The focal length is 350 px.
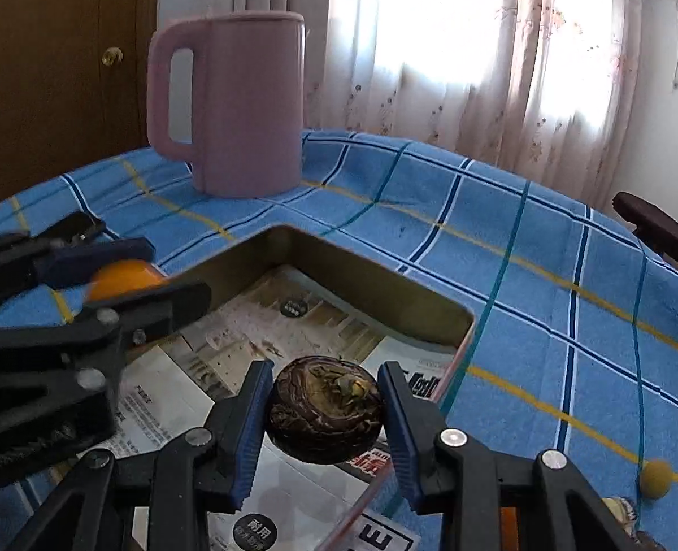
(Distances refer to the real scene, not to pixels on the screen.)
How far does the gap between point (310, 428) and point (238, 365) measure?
0.110m

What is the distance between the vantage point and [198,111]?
330 millimetres

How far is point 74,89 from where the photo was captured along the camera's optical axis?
64.3 cm

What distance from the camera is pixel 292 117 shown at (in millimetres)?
362

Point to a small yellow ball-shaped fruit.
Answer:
(656, 478)

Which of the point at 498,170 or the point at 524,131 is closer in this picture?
the point at 498,170

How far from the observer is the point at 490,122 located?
45.74 inches

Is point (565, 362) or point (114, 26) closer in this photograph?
point (565, 362)

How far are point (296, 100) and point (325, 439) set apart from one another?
36.3 centimetres

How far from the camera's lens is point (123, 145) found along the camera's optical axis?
0.839m

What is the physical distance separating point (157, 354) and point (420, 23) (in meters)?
1.192

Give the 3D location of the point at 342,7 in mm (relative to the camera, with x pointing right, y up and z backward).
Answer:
(22, 780, -789)

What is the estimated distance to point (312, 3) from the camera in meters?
0.746

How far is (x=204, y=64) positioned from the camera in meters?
0.296

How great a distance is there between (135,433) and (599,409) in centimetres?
28.5

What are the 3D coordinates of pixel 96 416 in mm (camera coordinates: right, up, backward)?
(-53, -31, -58)

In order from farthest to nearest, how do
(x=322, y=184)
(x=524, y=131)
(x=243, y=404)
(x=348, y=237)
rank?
(x=524, y=131)
(x=322, y=184)
(x=348, y=237)
(x=243, y=404)

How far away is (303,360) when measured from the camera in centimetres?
11.0
